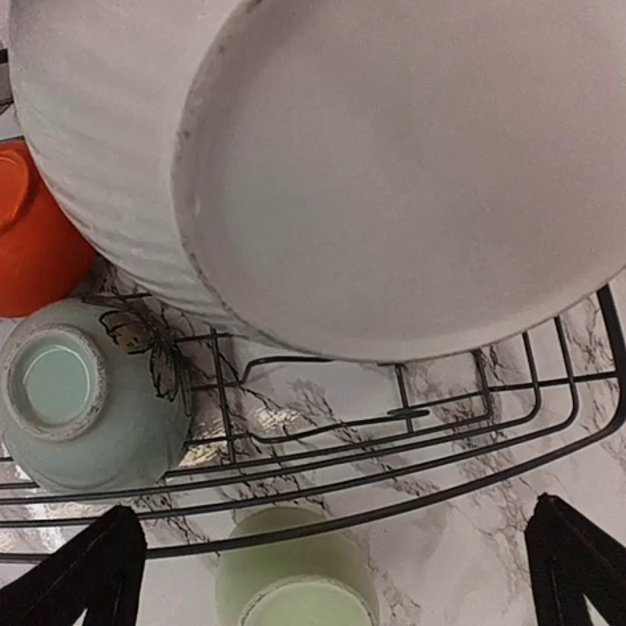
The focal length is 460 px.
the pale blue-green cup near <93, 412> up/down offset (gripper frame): 36 millimeters down
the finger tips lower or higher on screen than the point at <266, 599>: higher
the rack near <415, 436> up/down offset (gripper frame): 113 millimeters down
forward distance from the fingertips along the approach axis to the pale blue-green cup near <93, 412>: 79 millimeters
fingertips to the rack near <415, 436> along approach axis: 152 millimeters
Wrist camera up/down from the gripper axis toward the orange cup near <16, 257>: up
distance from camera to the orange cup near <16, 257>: 207 millimeters
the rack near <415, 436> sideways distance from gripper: 52 millimeters right
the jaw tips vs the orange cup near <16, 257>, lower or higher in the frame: lower
